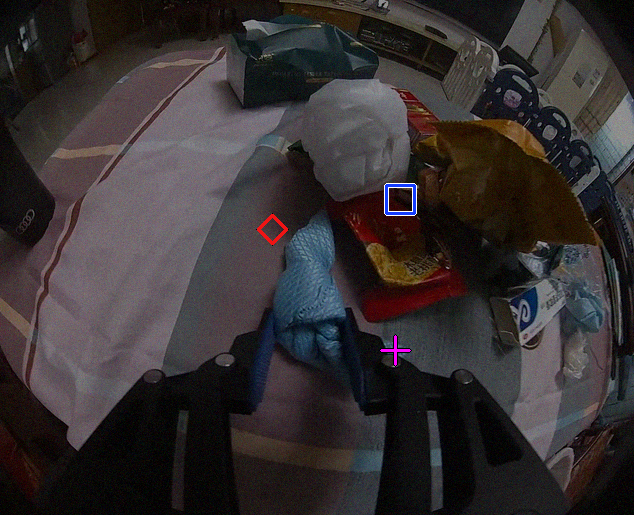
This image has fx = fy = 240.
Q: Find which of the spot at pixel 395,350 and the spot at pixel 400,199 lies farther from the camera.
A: The spot at pixel 400,199 lies farther out.
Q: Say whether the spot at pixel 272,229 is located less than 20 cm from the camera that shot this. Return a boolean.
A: True
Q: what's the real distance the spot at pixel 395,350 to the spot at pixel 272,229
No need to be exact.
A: Looks like 10 cm.
